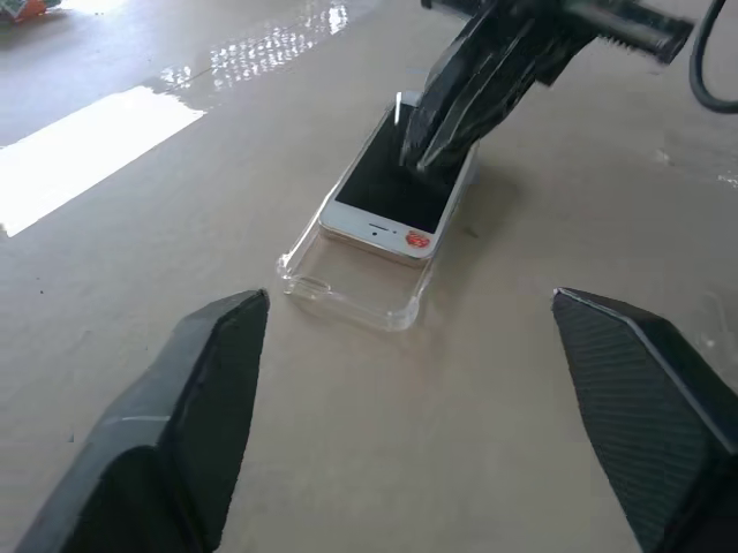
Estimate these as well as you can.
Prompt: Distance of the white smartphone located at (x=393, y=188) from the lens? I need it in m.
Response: Maybe 0.223 m.

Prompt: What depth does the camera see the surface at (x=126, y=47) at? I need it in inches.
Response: Close to 12.0 in.

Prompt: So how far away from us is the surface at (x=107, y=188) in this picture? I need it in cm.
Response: Around 21.6 cm.

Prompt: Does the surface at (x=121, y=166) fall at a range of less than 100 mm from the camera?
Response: Nope.

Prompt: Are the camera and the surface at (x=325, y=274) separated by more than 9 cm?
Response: Yep.

